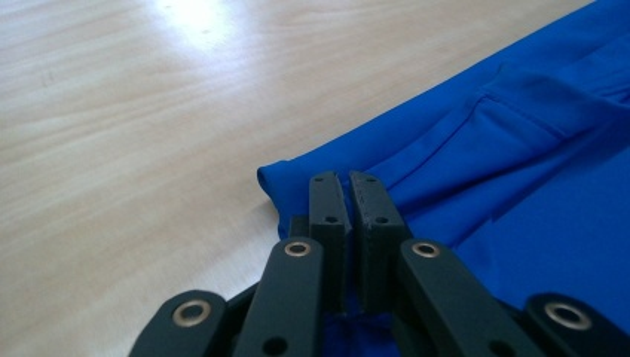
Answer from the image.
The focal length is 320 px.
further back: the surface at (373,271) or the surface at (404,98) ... The surface at (404,98).
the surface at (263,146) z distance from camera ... 13.6 centimeters.
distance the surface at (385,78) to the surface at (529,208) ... 8.8 centimeters.
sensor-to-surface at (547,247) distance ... 9.3 centimeters.
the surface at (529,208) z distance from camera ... 10.0 centimeters.
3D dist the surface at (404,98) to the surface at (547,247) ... 8.3 centimeters.
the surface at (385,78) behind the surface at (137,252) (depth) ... 4.4 centimeters.
